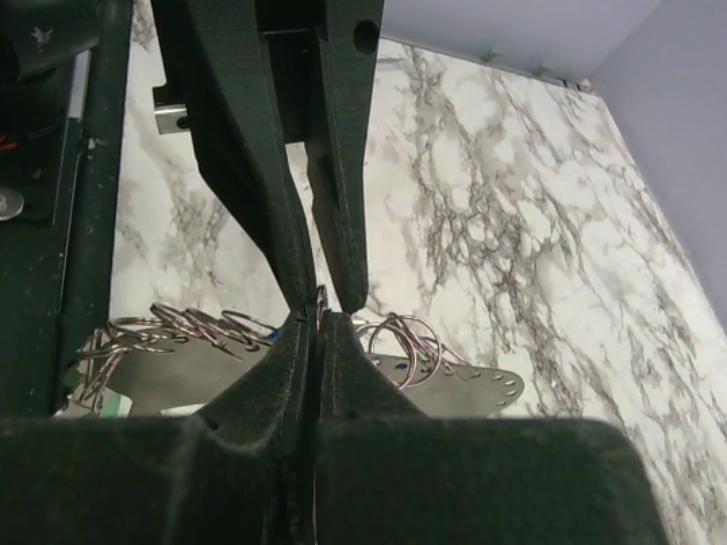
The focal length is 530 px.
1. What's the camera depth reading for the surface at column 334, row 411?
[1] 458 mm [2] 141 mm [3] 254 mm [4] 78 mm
[4] 78 mm
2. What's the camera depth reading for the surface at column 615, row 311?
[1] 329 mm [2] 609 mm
[2] 609 mm
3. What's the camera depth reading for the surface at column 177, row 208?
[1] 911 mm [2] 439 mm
[2] 439 mm
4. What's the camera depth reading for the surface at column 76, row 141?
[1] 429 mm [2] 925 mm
[1] 429 mm
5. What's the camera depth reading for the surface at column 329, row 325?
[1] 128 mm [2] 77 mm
[1] 128 mm
